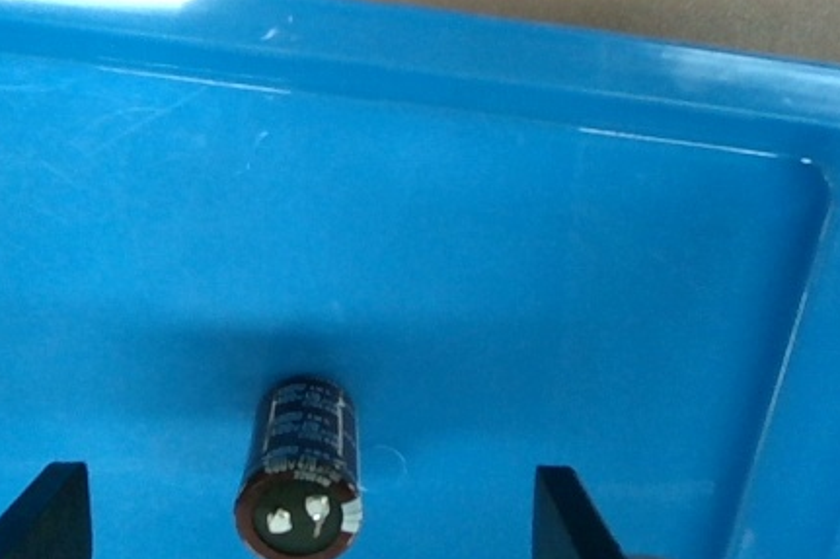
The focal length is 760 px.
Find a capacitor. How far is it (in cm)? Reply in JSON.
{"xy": [299, 503], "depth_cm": 17.7}
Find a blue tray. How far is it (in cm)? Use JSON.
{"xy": [51, 207], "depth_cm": 20.5}
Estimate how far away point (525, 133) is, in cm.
20.3
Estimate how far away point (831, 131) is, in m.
0.179
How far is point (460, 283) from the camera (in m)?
0.214
